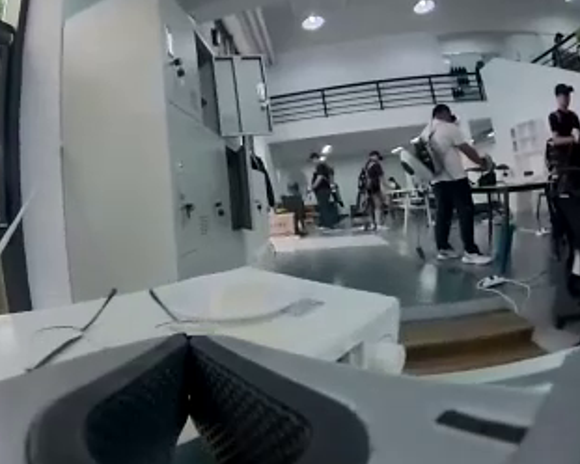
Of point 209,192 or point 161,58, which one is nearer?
point 161,58

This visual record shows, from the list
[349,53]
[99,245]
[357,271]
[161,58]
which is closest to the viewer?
[161,58]

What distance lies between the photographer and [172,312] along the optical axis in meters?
0.252

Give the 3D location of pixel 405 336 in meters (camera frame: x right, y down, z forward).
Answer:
(0.739, 0.642, 1.808)

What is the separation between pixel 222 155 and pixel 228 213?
261 mm

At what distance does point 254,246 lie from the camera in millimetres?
1598

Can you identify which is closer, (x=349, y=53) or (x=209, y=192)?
(x=209, y=192)

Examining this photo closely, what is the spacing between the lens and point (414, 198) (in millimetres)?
5043

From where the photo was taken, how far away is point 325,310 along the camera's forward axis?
0.281 metres

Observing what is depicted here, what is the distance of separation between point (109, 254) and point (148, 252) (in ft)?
0.464

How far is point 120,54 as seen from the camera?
62.8cm

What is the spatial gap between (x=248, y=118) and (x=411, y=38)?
6425 mm

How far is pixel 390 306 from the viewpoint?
292mm

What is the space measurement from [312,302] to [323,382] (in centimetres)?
22.8

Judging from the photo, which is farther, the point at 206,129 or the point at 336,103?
the point at 336,103

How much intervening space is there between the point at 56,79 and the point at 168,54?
1.425ft

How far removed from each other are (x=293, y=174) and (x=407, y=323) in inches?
177.24

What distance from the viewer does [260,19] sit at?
4868mm

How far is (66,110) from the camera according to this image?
25.76 inches

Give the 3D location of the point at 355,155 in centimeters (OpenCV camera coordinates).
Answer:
(139.4, -154.2, 597.7)

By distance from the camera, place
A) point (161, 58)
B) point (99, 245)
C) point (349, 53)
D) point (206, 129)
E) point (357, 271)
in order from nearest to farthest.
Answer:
point (161, 58), point (99, 245), point (206, 129), point (357, 271), point (349, 53)

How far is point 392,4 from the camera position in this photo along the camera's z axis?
504.2 centimetres

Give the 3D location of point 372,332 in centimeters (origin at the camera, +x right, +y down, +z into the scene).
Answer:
(7.7, 9.1, 26.7)
